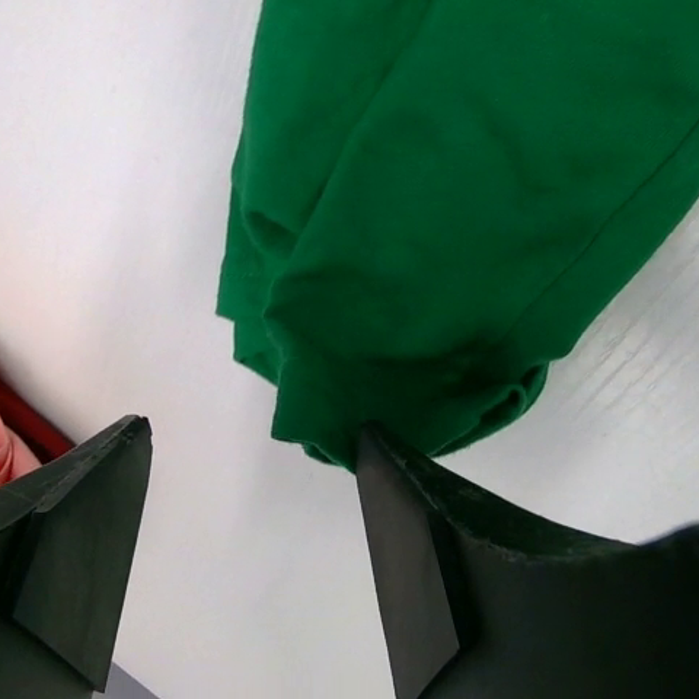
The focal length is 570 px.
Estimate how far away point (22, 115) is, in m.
0.215
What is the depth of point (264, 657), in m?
0.314
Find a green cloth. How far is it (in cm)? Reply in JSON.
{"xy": [462, 171], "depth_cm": 13.0}
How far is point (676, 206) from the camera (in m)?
0.118
